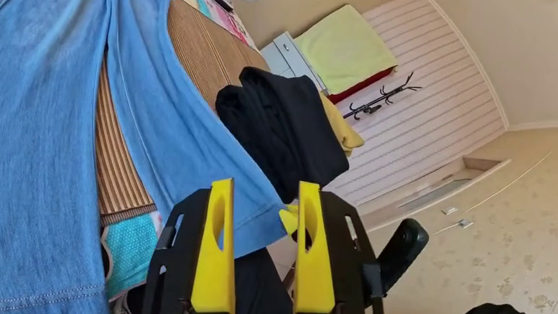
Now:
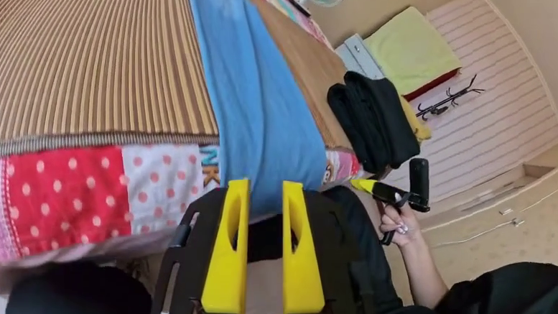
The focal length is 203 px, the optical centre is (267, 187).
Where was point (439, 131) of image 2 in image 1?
[372, 129]
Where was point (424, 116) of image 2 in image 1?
[356, 116]
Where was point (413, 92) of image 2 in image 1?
[344, 91]
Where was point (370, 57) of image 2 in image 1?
[300, 56]
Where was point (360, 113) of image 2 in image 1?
[259, 123]
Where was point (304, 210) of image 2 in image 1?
moved
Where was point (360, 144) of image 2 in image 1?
[262, 164]
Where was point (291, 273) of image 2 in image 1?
moved
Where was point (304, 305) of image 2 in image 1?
on the gripper
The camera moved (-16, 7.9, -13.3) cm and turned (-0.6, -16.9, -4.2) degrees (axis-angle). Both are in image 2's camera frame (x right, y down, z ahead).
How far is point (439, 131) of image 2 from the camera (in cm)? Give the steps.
In image 1: (372, 129)
Lens distortion: too large to triangulate
Depth by eye ≈ 174.4 cm
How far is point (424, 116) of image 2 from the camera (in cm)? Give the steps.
In image 1: (356, 116)
Lens distortion: too large to triangulate
Depth by eye ≈ 175.6 cm
